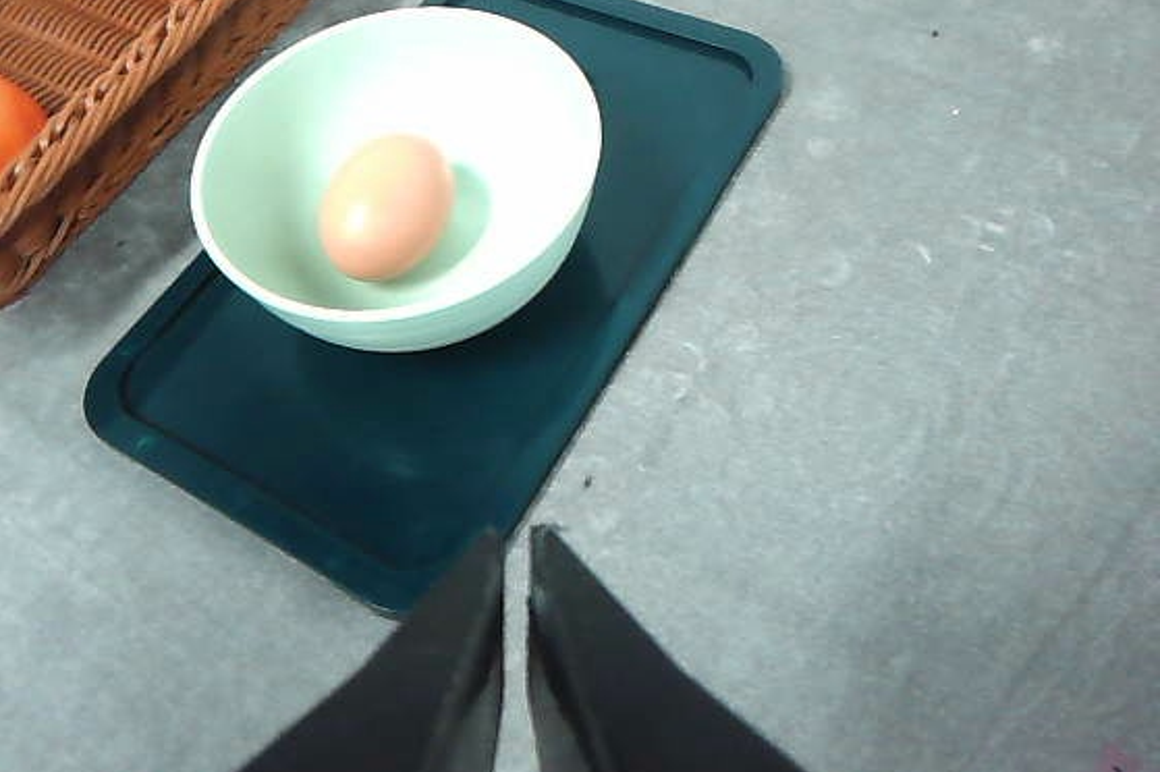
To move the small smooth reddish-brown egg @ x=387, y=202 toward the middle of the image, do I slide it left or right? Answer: Right
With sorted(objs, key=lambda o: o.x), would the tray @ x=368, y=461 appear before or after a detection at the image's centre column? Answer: Before
